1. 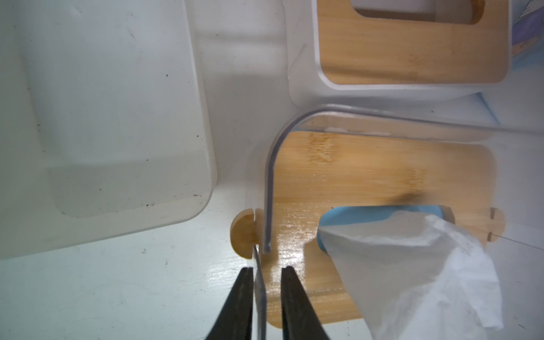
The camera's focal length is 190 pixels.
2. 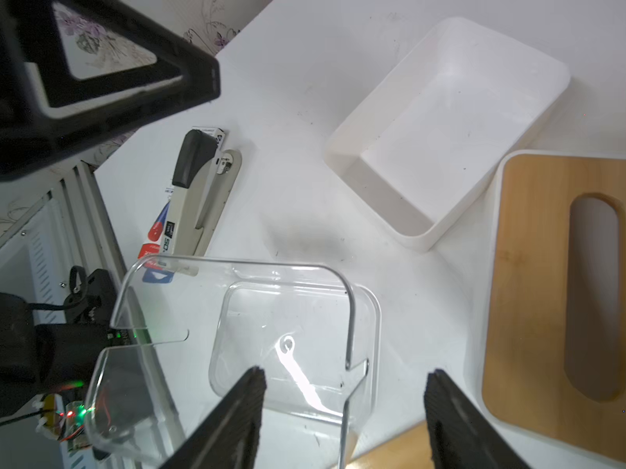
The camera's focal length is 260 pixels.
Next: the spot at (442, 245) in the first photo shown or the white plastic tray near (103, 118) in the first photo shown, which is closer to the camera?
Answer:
The spot at (442, 245) in the first photo shown.
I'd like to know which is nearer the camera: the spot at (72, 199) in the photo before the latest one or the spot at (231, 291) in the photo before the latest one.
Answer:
The spot at (231, 291) in the photo before the latest one.
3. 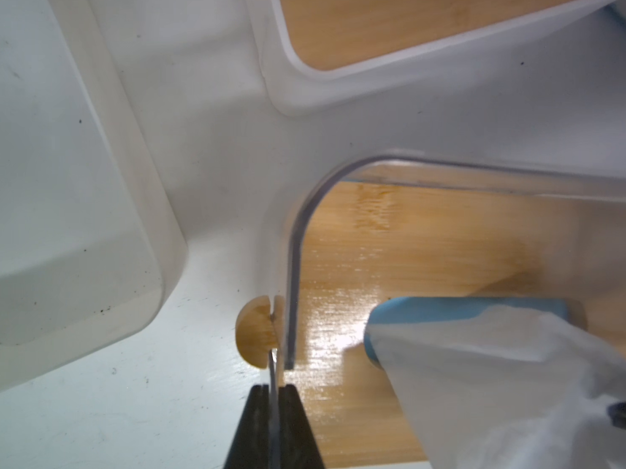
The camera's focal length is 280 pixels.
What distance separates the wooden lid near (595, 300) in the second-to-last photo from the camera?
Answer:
Roughly 140 mm.
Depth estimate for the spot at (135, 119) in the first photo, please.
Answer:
Roughly 153 mm.
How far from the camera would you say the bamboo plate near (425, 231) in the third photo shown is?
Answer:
Roughly 125 mm.
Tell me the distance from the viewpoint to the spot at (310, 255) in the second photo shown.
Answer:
Roughly 283 mm.
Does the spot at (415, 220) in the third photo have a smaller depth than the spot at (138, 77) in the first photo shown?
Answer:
Yes.
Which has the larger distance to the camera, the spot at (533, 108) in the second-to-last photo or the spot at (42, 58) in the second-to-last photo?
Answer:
The spot at (533, 108) in the second-to-last photo.
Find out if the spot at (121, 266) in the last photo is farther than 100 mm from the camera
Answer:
Yes.
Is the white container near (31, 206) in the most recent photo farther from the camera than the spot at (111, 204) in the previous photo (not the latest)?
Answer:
No.
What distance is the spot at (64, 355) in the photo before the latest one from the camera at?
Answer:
Roughly 291 mm.
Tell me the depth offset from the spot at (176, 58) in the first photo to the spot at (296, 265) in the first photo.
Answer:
Roughly -46 mm.
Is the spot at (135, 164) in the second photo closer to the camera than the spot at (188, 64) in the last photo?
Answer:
No.
